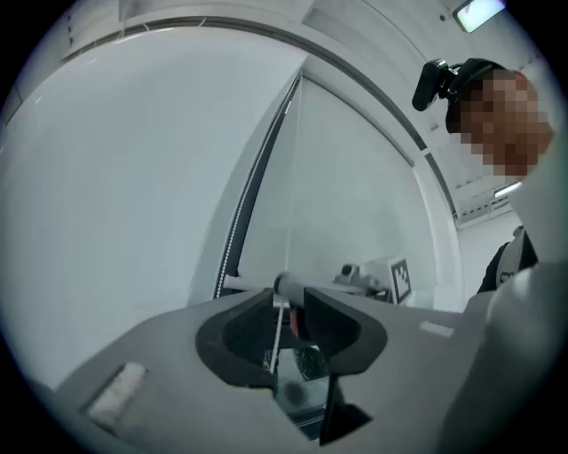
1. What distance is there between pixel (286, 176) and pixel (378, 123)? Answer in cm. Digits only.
130.5
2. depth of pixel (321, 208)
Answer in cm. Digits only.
34.0
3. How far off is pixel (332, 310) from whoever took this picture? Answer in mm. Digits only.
72
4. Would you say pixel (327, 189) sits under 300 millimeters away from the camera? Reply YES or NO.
NO.
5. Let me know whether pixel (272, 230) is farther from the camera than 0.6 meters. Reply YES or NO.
NO.
